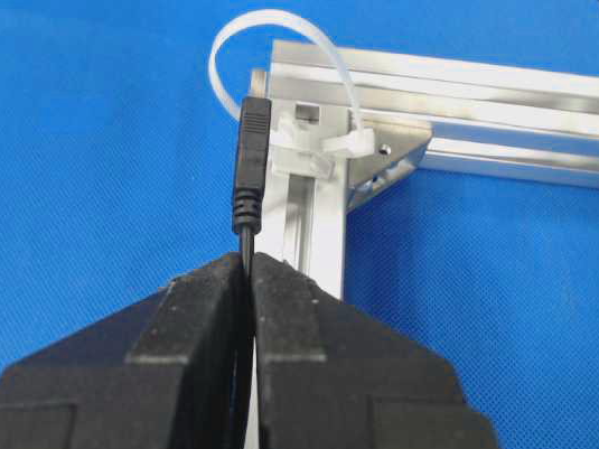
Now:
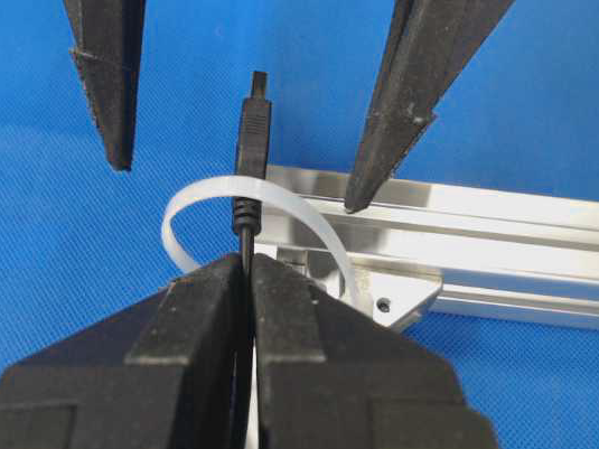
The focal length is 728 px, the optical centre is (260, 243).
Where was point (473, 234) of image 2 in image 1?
[460, 95]
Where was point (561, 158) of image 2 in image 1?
[544, 50]
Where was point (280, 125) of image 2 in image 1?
hidden
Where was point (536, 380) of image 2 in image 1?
[515, 225]
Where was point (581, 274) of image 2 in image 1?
[552, 127]
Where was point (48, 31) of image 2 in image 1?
out of view
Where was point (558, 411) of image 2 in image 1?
[532, 249]
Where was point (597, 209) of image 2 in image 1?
[568, 76]
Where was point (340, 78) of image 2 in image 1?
out of view
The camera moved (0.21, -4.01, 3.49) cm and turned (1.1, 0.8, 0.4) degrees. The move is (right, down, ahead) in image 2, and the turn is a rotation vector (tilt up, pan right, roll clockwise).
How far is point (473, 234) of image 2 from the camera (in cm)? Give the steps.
In image 1: (460, 95)
Lens distortion: small
Without the rotation = (460, 95) rotated by (-1.1, -0.8, -0.4) degrees = (447, 109)
Shift in y = 109 - 234 = -125 px
Pixels from centre = 109 - 243 = -134 px
Depth = (focal length × move down - pixels from centre × move ahead) / shift = (728 × (-4.01) - (-134) × 3.49) / (-125) = (-2919.28 - (-467.66)) / (-125) = -2451.62 / (-125) = 19.6 cm
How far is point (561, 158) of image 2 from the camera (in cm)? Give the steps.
In image 1: (544, 50)
Lens distortion: small
Without the rotation = (544, 50) rotated by (-1.1, -0.8, -0.4) degrees = (530, 64)
Shift in y = 64 - 158 = -94 px
Pixels from centre = 64 - 243 = -179 px
Depth = (focal length × move down - pixels from centre × move ahead) / shift = (728 × (-4.01) - (-179) × 3.49) / (-94) = (-2919.28 - (-624.71)) / (-94) = -2294.57 / (-94) = 24.4 cm
